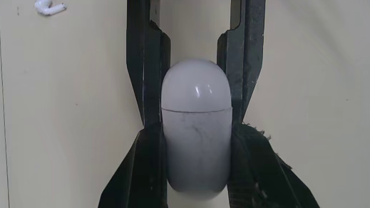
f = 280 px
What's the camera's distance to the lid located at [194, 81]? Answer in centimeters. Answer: 7.9
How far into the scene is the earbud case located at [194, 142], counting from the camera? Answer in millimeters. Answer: 78
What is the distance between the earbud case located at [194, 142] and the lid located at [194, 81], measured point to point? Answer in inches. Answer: 0.7
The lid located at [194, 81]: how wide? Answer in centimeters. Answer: 2.0
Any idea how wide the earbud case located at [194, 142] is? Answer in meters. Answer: 0.020
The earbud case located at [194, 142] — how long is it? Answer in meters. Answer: 0.041
